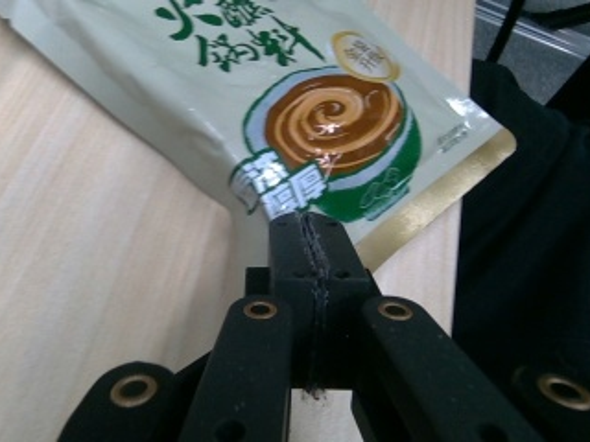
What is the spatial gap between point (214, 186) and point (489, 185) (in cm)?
18.9

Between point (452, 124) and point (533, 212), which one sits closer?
point (452, 124)

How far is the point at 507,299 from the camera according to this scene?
0.735 feet

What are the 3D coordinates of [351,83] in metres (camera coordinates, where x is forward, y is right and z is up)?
(0.139, 0.019, 0.047)

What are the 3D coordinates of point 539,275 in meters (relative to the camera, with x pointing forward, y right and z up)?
(0.226, 0.132, -0.030)

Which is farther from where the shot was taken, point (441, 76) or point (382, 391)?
point (441, 76)

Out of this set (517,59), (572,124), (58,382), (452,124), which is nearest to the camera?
(58,382)

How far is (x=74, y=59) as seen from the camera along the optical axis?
0.426ft

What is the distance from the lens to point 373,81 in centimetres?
14.3

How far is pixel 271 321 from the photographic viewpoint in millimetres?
69

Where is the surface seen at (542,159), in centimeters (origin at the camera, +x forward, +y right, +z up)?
(25.9, 15.3, 3.8)

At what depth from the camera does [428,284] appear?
0.452 ft

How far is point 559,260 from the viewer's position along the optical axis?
0.228 meters

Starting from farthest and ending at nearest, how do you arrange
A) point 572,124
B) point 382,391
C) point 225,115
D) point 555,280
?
point 572,124 → point 555,280 → point 225,115 → point 382,391

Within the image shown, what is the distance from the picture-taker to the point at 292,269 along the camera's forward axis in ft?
0.262

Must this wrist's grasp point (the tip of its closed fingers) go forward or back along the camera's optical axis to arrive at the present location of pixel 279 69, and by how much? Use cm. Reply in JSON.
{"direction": "forward", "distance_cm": 2.3}

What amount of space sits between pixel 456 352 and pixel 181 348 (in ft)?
0.253

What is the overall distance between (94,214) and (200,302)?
43 millimetres

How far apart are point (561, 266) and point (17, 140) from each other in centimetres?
26.1

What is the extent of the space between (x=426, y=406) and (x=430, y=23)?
0.178m

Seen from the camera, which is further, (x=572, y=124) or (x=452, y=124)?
(x=572, y=124)

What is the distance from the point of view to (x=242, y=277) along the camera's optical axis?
0.404 ft

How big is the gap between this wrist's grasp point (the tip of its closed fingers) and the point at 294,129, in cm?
3.7

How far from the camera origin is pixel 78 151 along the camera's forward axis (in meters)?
0.124

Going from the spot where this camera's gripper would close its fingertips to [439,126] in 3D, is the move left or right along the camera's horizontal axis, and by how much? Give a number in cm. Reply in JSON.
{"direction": "right", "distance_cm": 5.0}

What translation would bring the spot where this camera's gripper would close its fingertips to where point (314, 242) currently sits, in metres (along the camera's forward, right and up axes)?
(-0.021, 0.002, 0.002)

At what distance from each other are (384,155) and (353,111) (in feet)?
0.059
